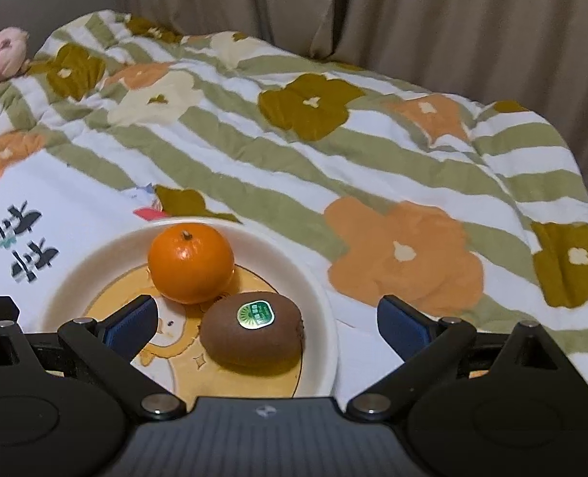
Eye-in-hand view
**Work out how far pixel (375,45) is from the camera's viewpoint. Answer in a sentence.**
The estimated depth of pixel (375,45) from the camera is 1.039 meters.

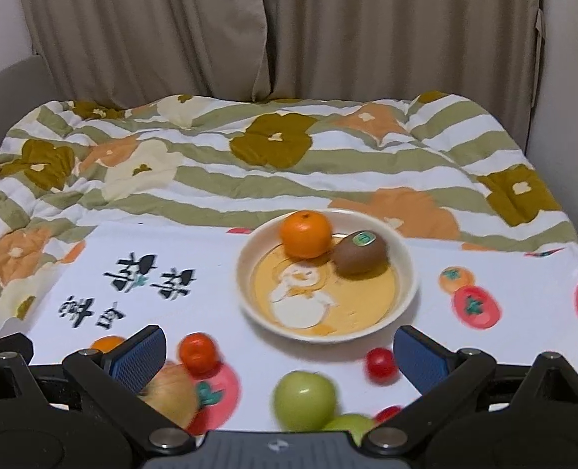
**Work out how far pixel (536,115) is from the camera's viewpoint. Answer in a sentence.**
The estimated depth of pixel (536,115) from the camera is 1.142 meters.

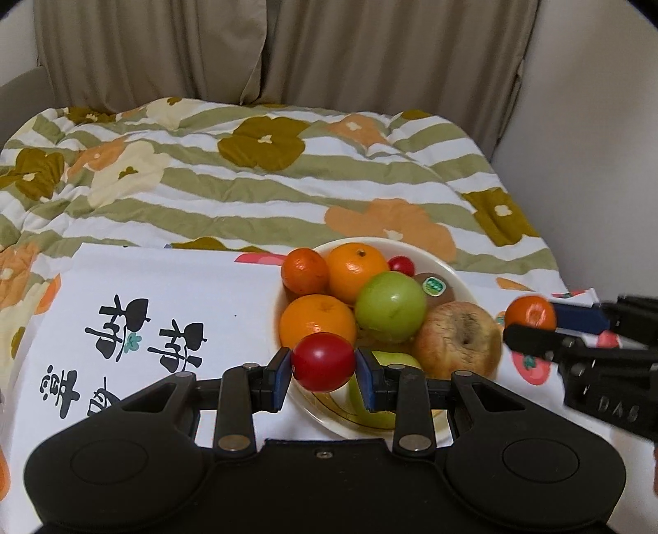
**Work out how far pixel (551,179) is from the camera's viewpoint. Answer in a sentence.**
The estimated depth of pixel (551,179) from the camera is 0.809 meters.

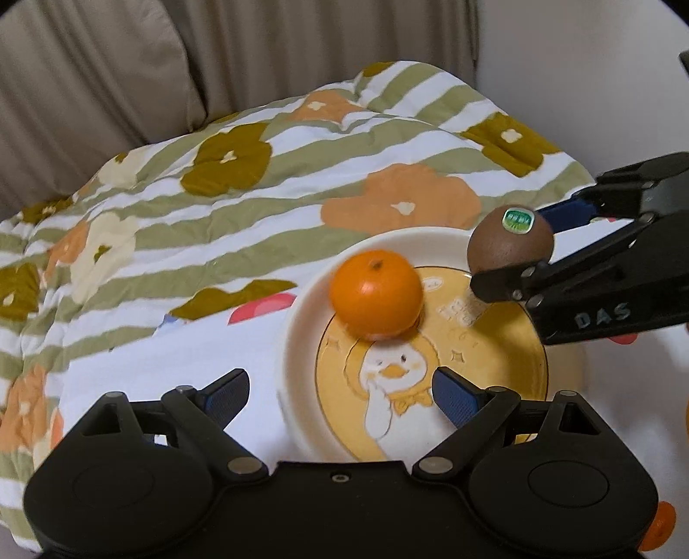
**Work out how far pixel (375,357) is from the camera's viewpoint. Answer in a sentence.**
The estimated depth of pixel (375,357) from the camera is 0.212 meters.

